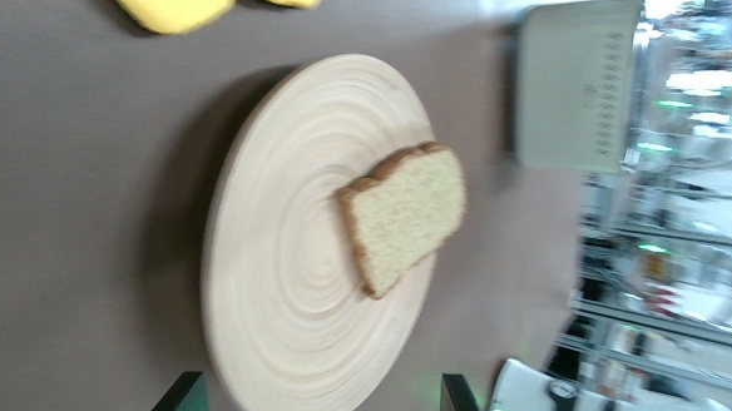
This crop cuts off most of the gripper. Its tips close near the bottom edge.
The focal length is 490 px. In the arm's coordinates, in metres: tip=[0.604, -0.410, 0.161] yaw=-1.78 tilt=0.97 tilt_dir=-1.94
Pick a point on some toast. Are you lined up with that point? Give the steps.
Toast: at (406, 218)
Going straight down, the gripper lands at: (71, 306)
Error right in the picture ≈ 0.280 m
Error up in the picture ≈ 0.003 m
Picture right, in the arm's axes = (cos(yaw), sin(yaw)) = (cos(-1.78), sin(-1.78)) = (-0.208, -0.978)
Picture up, in the arm's axes = (-sin(yaw), cos(yaw)) = (0.978, -0.208)
Move = error right · picture right + error up · picture up = 0.280 · (-0.208, -0.978) + 0.003 · (0.978, -0.208) = (-0.055, -0.274) m
Goal = tip + move = (0.604, -0.410) + (-0.055, -0.274) = (0.549, -0.684) m
Distance to move = √((-0.055)² + (-0.274)²) = 0.279 m
Lined up (within 0.02 m)? 0.279 ≥ 0.02, so no
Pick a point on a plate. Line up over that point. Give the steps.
Plate: at (300, 296)
Going straight down, the gripper lands at: (71, 306)
Error right in the picture ≈ 0.165 m
Error up in the picture ≈ -0.044 m (measured parallel to the ground, though from here the point appears above the landing spot)
Picture right, in the arm's axes = (cos(yaw), sin(yaw)) = (cos(-1.78), sin(-1.78)) = (-0.208, -0.978)
Picture up, in the arm's axes = (-sin(yaw), cos(yaw)) = (0.978, -0.208)
Move = error right · picture right + error up · picture up = 0.165 · (-0.208, -0.978) + (-0.044) · (0.978, -0.208) = (-0.077, -0.152) m
Goal = tip + move = (0.604, -0.410) + (-0.077, -0.152) = (0.527, -0.562) m
Distance to move = √((-0.077)² + (-0.152)²) = 0.170 m
Lined up before moving (within 0.02 m)? 0.170 ≥ 0.02, so no
